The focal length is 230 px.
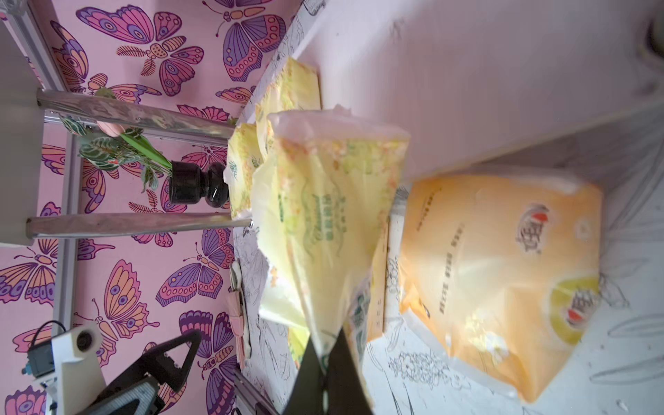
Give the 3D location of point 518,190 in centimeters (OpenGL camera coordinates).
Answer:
(10.8, 0.7, -13.2)

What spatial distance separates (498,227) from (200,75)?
0.699 meters

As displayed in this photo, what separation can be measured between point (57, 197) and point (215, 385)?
651 millimetres

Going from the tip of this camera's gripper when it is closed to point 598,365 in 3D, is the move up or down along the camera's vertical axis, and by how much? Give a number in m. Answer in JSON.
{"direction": "down", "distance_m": 0.039}

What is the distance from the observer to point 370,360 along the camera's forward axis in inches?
11.08

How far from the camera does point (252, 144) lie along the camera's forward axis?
332 mm

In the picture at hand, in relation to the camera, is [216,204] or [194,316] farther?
[194,316]

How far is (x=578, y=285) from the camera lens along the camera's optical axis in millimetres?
123

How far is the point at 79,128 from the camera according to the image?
44.6 cm

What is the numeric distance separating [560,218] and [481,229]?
0.036 metres

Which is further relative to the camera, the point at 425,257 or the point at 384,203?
the point at 425,257

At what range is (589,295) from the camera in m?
0.122

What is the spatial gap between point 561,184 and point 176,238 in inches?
34.08

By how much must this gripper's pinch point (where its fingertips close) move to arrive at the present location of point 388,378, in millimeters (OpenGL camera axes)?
(68, -131, -166)

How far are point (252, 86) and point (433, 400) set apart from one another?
71.1cm

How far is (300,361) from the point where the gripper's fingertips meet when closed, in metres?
0.076

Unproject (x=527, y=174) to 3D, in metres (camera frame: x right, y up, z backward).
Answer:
(0.114, 0.016, -0.132)

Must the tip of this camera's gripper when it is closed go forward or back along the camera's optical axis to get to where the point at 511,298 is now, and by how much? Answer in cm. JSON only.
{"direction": "forward", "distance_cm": 4.3}

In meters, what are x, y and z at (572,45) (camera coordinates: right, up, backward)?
(0.154, 0.093, -0.145)

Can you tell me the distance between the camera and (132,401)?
0.215 m

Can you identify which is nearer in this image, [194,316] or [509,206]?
[509,206]

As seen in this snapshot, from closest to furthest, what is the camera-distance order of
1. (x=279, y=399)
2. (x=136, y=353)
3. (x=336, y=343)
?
(x=336, y=343)
(x=279, y=399)
(x=136, y=353)

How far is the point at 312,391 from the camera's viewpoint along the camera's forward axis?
0.062 m

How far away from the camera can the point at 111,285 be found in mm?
629

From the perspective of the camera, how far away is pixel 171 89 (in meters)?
0.625

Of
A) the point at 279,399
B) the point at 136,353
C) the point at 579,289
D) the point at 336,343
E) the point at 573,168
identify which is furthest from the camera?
the point at 136,353

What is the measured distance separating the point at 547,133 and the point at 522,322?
115 millimetres
